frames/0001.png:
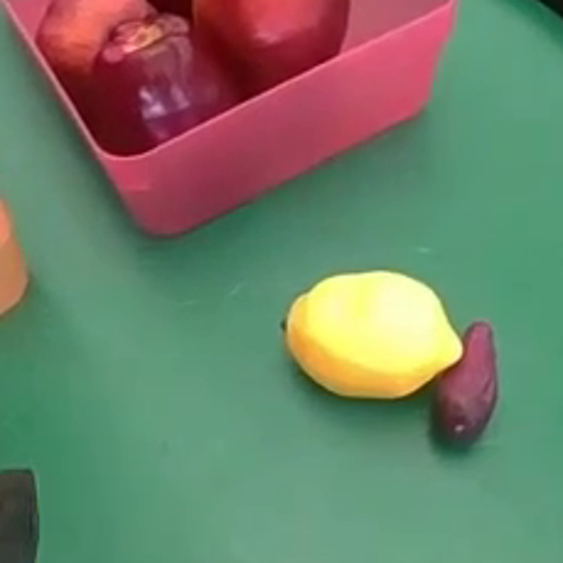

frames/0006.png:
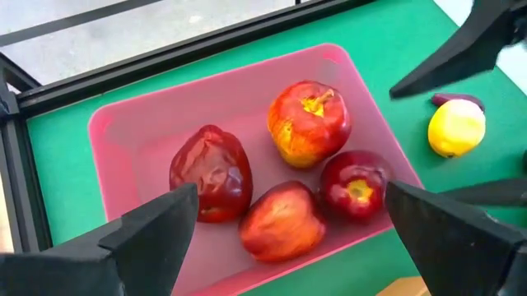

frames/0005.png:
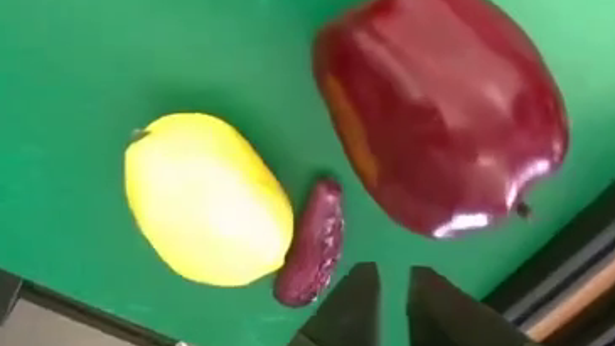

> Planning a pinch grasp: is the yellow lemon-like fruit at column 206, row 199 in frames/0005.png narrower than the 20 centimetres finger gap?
Yes.
